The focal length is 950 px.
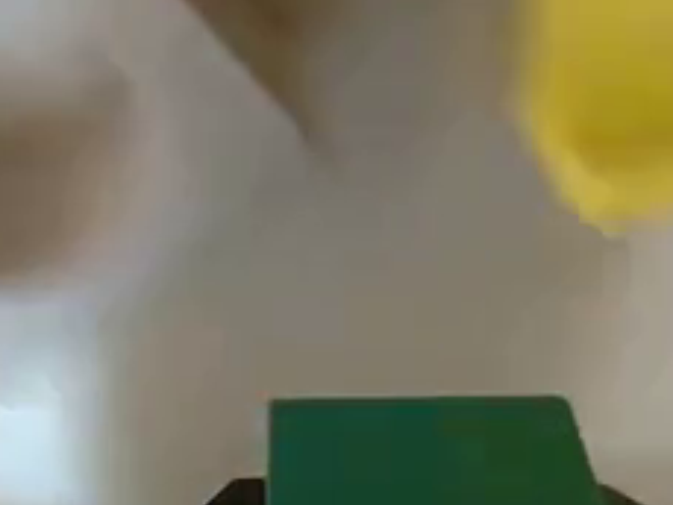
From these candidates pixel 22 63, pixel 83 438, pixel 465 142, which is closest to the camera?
pixel 22 63

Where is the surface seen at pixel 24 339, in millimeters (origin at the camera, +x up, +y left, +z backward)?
(-16, 56, -167)

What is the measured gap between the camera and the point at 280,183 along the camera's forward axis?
0.513ft

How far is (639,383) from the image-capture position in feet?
0.671

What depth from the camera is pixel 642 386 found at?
0.674 ft

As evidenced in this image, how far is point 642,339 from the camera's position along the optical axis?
196mm

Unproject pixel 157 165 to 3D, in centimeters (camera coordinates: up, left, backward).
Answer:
(1.3, 2.8, -15.0)

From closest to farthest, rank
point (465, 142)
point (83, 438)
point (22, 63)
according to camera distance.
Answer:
point (22, 63), point (465, 142), point (83, 438)

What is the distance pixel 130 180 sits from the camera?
152 mm

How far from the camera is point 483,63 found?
150 millimetres

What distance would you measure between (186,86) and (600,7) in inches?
2.33

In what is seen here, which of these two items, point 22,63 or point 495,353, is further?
point 495,353

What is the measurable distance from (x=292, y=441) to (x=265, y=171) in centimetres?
7.4

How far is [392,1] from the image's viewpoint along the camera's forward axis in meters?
0.141

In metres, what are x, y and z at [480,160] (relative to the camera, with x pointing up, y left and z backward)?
(0.015, -0.024, -0.161)

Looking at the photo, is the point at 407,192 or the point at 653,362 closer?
the point at 407,192

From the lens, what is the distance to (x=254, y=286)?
16.9 centimetres

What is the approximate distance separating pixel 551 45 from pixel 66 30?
2.65 inches

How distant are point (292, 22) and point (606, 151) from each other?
0.048m

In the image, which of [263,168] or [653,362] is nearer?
[263,168]

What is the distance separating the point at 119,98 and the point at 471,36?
0.053 m

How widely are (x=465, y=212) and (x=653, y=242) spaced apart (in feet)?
0.126

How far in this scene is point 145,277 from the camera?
0.164 meters
